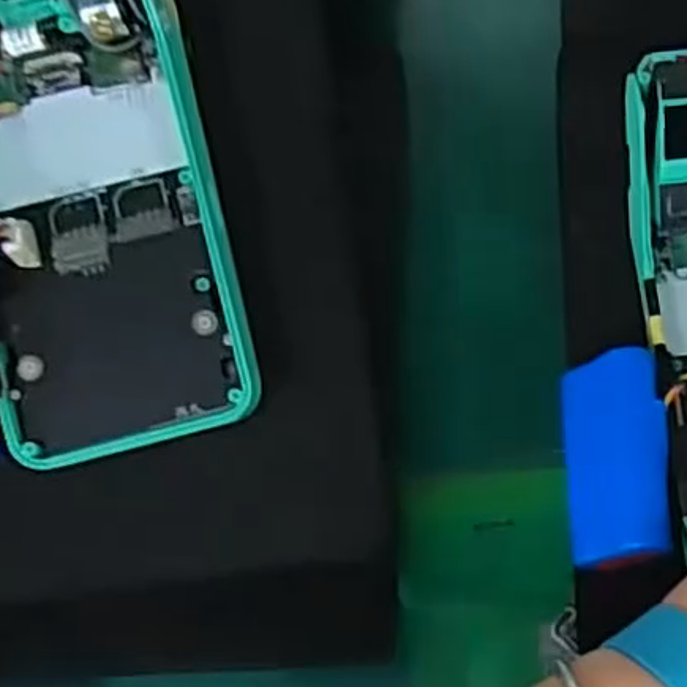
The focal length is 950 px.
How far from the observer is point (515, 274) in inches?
14.01

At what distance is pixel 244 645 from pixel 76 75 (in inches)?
8.31

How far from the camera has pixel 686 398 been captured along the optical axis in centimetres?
30.2

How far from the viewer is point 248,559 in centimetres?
38.1

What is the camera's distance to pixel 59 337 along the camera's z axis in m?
0.311

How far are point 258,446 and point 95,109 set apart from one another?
0.435ft

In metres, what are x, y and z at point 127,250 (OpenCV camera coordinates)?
(-0.063, -0.026, 0.311)

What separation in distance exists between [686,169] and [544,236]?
70mm

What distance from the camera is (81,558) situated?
1.214ft

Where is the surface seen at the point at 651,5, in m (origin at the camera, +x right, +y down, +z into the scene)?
(0.127, -0.138, 0.393)

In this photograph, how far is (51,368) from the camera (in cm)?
30.9

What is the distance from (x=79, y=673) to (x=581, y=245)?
0.798 ft

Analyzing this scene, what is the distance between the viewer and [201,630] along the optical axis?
0.373 m

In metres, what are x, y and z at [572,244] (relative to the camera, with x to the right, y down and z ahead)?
(0.086, -0.037, 0.353)

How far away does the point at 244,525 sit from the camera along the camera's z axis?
38.0 cm

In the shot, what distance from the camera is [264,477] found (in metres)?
0.384
